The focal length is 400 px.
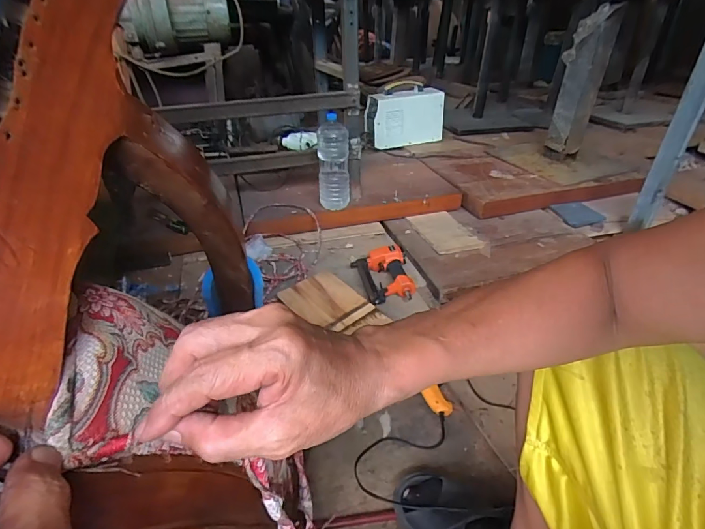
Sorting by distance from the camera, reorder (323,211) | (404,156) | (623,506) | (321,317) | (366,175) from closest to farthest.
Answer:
(623,506) < (321,317) < (323,211) < (366,175) < (404,156)

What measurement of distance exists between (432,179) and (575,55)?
718mm

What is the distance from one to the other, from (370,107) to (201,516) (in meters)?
2.02

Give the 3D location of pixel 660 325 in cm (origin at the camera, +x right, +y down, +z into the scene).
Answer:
(21.4, 4.2, 27.9)

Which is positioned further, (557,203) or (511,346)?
(557,203)

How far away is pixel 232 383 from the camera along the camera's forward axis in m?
0.20

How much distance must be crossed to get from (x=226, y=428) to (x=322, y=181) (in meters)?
1.21

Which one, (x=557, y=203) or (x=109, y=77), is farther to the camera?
(x=557, y=203)

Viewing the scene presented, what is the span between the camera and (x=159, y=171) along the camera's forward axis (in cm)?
34.0

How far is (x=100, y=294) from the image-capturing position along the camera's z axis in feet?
0.92

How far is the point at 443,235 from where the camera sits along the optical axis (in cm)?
136.3

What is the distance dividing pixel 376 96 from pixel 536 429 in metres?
1.90

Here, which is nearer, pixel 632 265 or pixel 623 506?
pixel 632 265

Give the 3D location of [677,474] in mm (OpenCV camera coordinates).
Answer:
(248, 160, 307)

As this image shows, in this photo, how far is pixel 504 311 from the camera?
0.29 metres

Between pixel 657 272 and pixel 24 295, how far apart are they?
0.38 meters

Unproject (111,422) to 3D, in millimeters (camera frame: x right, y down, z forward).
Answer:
(-131, 86, 219)

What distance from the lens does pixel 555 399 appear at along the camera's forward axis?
38.9 cm

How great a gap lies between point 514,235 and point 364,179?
23.26 inches

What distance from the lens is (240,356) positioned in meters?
0.21

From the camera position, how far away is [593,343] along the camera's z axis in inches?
12.10

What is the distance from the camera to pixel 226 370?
20.4 cm

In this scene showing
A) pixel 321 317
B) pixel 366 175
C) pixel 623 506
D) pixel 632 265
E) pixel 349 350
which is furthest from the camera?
pixel 366 175
